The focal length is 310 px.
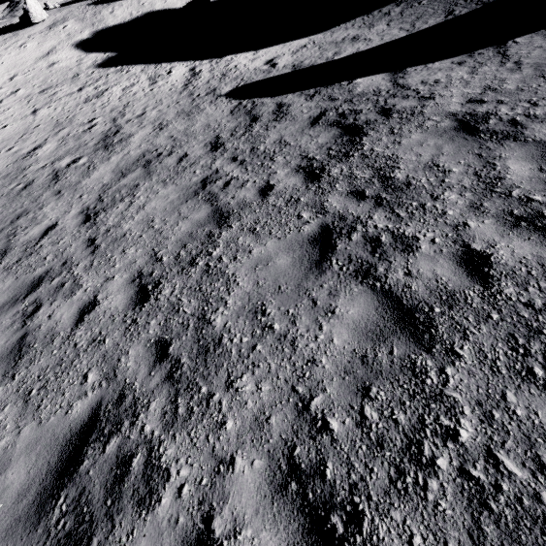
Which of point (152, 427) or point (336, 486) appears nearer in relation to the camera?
point (336, 486)

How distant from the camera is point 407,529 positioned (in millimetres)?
2335

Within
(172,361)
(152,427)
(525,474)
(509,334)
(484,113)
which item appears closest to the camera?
(525,474)

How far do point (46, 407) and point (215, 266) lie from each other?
9.73 feet

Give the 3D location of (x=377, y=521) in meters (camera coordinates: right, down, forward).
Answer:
(0.78, 1.85, 2.41)

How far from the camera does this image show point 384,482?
256cm

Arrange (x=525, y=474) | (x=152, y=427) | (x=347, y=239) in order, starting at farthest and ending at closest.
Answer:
(x=347, y=239)
(x=152, y=427)
(x=525, y=474)

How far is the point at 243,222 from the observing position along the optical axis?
5.87 meters

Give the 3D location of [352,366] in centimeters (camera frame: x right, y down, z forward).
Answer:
(82, 97, 330)

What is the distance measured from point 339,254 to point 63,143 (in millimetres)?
13860

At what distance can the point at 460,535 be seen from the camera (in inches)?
88.3

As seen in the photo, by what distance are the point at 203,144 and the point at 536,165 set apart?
8.33 meters

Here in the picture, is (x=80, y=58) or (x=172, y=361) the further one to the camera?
(x=80, y=58)

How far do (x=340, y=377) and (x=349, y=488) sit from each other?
94 cm

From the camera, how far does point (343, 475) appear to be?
8.74ft

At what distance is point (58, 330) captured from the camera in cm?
501

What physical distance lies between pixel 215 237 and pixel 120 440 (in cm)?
349

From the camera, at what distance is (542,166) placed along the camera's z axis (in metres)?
4.78

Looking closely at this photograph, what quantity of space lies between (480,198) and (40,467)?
6.62 m

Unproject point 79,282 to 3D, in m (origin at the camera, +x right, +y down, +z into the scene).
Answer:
(-3.74, 0.18, 5.85)

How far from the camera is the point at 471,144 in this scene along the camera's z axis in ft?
18.8

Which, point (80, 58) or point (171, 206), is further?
point (80, 58)

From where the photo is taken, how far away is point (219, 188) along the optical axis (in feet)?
23.7
